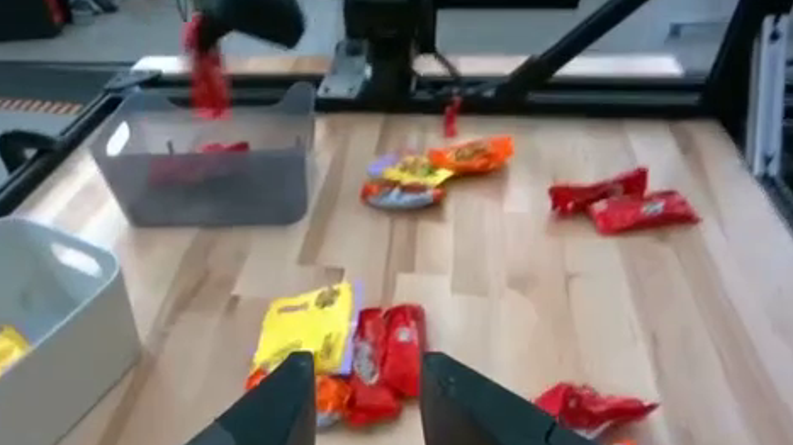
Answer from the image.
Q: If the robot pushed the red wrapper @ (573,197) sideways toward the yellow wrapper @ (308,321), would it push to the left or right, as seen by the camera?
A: Left
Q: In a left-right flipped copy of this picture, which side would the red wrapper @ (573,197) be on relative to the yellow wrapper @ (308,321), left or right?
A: Left
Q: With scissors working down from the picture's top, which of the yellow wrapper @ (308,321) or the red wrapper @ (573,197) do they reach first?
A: The red wrapper
